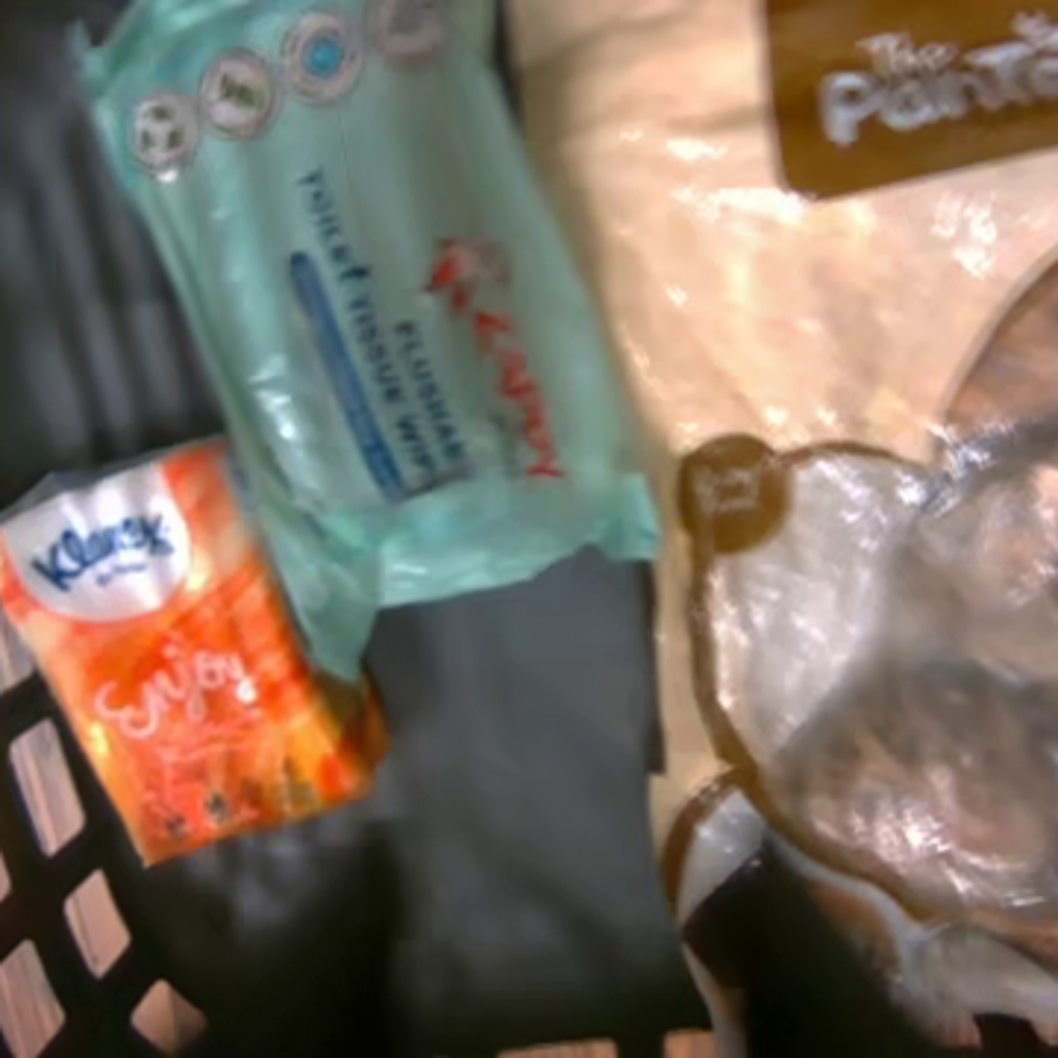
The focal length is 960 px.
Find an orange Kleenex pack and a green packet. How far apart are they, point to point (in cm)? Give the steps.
Orange Kleenex pack: pixel (236, 745), depth ≈ 18.4 cm
Green packet: pixel (312, 145), depth ≈ 15.8 cm
Difference in the image plane ≈ 10.7 cm
Depth difference = 18.4 - 15.8 = 2.6 cm
Total distance = sqrt(difference in the image plane^2 + depth difference^2) = sqrt(10.7^2 + 2.6^2) = 11.0 cm
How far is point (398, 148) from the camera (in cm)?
15.8
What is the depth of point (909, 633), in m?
0.178
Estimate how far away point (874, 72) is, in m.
0.152
